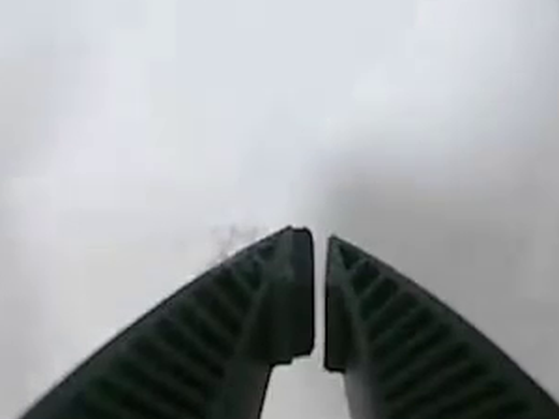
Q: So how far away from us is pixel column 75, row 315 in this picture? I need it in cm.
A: Measured from the camera, pixel column 75, row 315 is 16.0 cm away.
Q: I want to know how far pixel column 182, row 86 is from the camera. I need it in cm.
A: Pixel column 182, row 86 sits 14.9 cm from the camera.
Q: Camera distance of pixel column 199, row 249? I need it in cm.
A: Along the camera's viewing axis, pixel column 199, row 249 is 15.8 cm out.
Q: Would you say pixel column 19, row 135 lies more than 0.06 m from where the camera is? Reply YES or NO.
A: YES
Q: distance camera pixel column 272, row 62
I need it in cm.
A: The camera is separated from pixel column 272, row 62 by 15.5 cm.
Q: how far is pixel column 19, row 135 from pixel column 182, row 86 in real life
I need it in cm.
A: The actual distance between pixel column 182, row 86 and pixel column 19, row 135 is close to 2.8 cm.
